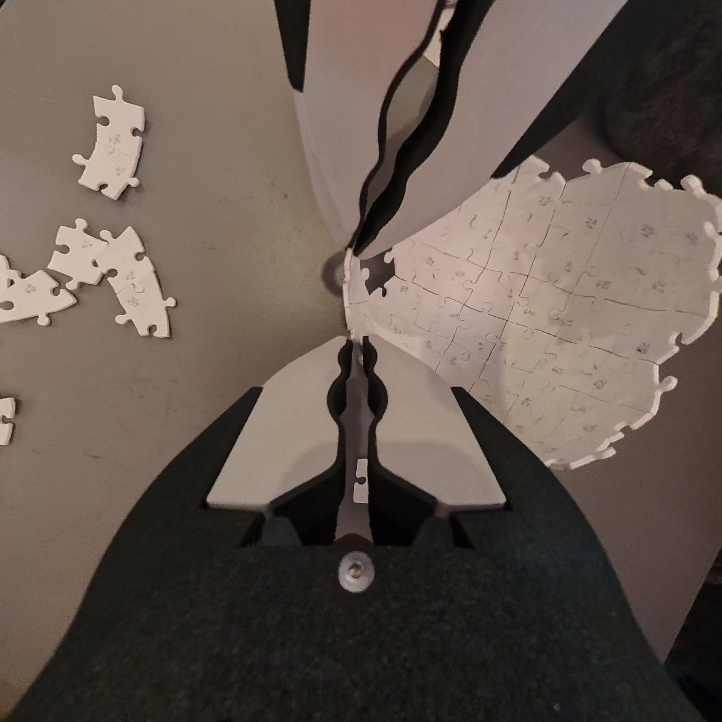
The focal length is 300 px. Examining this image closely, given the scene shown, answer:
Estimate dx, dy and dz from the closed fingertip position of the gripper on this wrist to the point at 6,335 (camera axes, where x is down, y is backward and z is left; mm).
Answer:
(-5, -35, 207)

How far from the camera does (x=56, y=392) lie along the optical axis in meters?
0.180

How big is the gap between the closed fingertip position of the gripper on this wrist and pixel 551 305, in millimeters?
111

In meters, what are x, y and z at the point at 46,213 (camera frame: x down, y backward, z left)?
(-0.088, -0.181, 0.188)

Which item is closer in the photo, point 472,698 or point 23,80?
point 472,698

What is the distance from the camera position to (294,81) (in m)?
0.076

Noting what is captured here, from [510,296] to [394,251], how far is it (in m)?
0.074

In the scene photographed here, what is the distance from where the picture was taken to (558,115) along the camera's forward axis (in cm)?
7.8

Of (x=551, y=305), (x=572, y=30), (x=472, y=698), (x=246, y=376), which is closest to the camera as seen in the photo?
(x=472, y=698)

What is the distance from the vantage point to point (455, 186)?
0.094m

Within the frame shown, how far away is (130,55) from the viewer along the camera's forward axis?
0.187m

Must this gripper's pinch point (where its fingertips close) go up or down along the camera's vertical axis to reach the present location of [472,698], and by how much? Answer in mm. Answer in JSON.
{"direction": "down", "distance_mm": 51}

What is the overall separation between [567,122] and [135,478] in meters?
0.253

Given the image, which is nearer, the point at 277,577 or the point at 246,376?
the point at 277,577

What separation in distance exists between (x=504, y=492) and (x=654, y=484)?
0.232 meters

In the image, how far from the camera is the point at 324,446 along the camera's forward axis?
0.247 feet

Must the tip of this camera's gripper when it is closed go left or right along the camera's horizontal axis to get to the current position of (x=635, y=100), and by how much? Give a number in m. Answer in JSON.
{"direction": "right", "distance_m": 0.176}

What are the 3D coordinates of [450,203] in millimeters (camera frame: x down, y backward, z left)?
(-52, -99, -29)

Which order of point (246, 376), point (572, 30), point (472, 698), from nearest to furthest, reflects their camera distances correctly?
point (472, 698), point (572, 30), point (246, 376)

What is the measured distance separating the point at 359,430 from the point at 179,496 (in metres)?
0.137

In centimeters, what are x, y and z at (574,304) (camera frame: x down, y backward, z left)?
(-2.9, -15.7, -11.0)

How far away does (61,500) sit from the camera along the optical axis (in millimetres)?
178

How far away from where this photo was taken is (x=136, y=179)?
0.598 feet

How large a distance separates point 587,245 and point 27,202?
31.1cm

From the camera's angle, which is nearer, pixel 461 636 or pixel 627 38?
pixel 461 636

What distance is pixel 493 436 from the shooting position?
78mm

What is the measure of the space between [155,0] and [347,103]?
0.229 meters
